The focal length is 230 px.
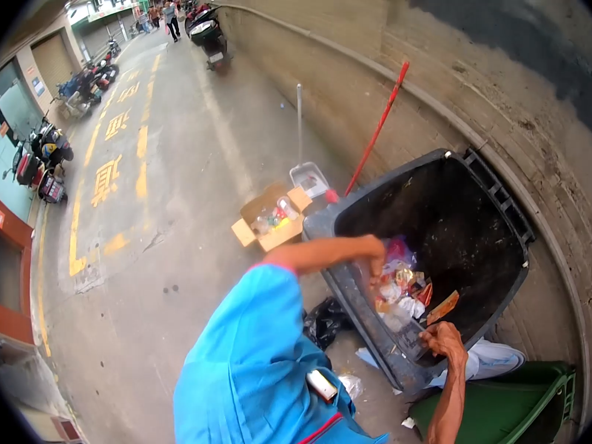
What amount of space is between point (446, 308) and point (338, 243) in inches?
28.75

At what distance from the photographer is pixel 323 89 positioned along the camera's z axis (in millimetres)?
1517

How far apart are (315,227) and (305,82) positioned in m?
1.644

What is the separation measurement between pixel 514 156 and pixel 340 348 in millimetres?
1332

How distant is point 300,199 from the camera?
4.722ft

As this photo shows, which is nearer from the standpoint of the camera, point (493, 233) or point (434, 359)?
point (434, 359)

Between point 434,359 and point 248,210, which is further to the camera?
point 248,210

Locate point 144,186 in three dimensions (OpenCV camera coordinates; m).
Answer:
(-1.456, -0.323, 1.812)

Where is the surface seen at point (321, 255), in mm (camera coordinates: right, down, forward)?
(48, 65, 437)

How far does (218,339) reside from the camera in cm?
19.3

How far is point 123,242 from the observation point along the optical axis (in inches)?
61.95

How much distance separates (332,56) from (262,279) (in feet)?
5.002

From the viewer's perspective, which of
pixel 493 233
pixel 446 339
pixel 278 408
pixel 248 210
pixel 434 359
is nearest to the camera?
pixel 278 408

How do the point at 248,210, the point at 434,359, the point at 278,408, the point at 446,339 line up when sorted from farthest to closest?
1. the point at 248,210
2. the point at 434,359
3. the point at 446,339
4. the point at 278,408

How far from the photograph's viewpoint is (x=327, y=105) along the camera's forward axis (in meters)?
1.601

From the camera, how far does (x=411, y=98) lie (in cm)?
83.2

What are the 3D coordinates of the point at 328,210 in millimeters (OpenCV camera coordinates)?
(91, -33, 629)

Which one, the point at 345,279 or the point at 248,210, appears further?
the point at 248,210

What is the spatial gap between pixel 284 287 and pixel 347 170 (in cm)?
150.3

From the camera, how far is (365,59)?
94.8 cm

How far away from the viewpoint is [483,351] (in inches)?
22.19

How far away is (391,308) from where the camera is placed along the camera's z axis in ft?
3.240

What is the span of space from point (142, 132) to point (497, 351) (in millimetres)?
3602
